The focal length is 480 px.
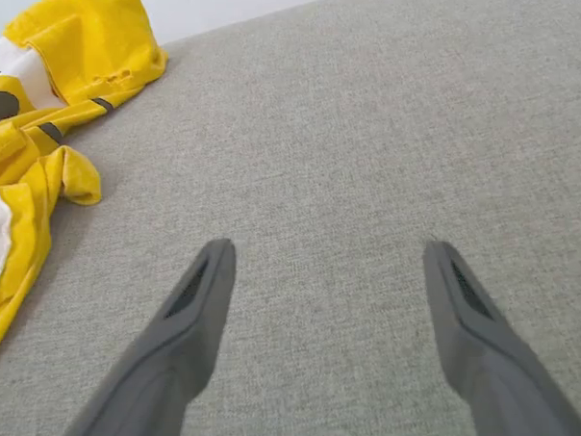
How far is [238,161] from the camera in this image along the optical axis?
236mm

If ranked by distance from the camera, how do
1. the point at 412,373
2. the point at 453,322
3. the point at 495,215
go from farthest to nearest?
1. the point at 495,215
2. the point at 412,373
3. the point at 453,322

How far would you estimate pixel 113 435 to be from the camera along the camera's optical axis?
0.066 meters

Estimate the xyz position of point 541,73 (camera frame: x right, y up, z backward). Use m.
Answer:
(0.126, 0.072, -0.225)

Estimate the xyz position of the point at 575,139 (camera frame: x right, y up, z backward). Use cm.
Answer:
(12.0, 3.3, -19.0)

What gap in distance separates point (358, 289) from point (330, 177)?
0.059 meters

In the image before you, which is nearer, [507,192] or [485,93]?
[507,192]

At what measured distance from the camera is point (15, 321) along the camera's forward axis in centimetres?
20.5

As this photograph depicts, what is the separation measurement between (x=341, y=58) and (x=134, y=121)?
132mm

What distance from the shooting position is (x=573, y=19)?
25.5 cm

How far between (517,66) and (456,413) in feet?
0.588

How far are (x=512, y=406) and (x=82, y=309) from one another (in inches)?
6.94

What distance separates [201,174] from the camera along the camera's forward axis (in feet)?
0.774

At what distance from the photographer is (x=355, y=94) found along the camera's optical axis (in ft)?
0.823

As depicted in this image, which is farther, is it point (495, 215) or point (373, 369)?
point (495, 215)

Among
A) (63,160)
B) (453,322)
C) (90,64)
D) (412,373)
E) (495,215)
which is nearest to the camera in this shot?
(453,322)

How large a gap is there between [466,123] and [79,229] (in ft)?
0.614

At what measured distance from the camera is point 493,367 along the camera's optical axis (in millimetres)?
73

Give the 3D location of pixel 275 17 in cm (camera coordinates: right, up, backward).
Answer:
(-1.2, 16.2, -38.0)

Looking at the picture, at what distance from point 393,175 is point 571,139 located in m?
0.077

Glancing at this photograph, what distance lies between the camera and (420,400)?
144mm

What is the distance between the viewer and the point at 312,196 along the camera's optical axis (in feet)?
0.678
